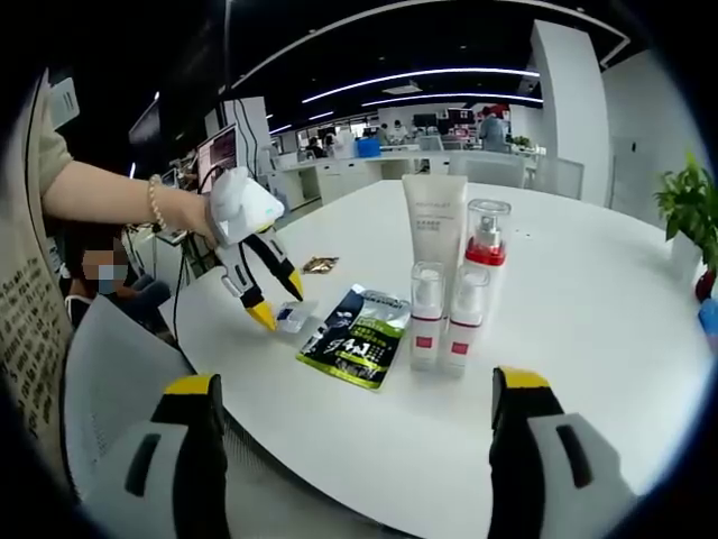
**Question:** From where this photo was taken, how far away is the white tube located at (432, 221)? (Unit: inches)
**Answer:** 8.3 in

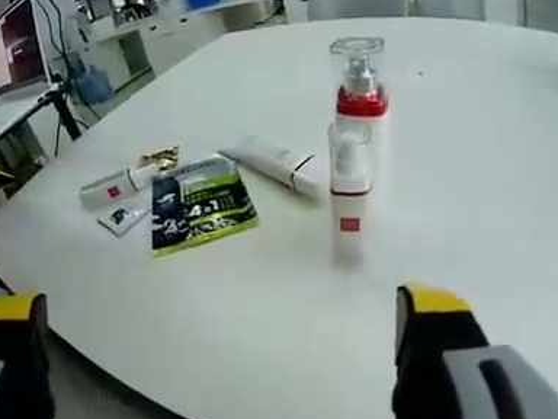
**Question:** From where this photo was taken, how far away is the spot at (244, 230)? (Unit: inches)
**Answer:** 12.2 in

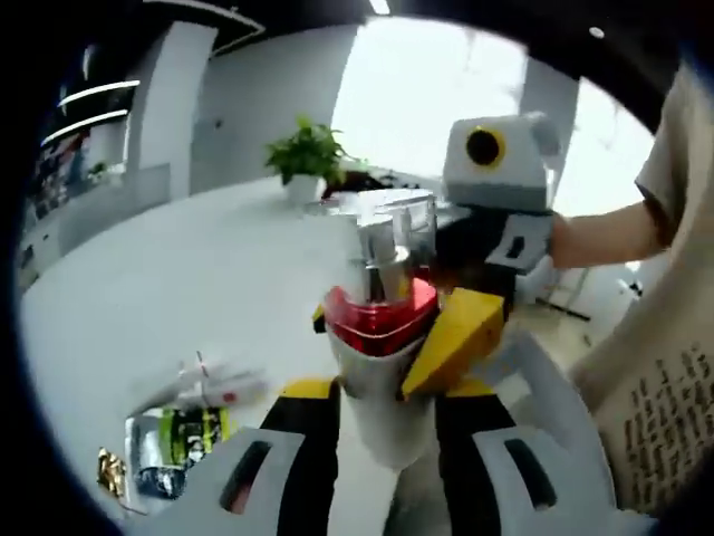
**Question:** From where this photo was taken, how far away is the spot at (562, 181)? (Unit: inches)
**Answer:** 65.2 in

